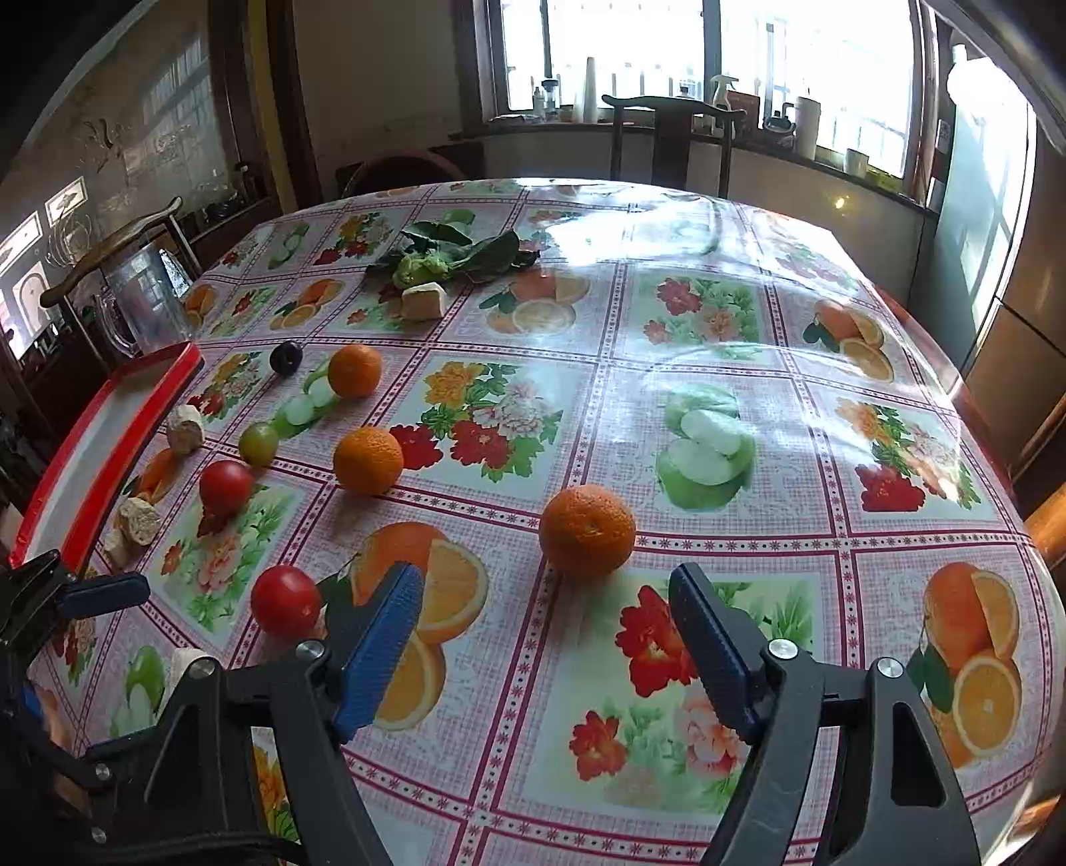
(1) Which side of the red tomato at (286,603) is the inner side, facing the orange at (586,527), in the image, left or right?
Solution: Right.
(2) Which direction, left or right from the camera's perspective, does the orange at (586,527) travel if someone pushes it directly toward the red tomato at (286,603)?
Solution: Left.
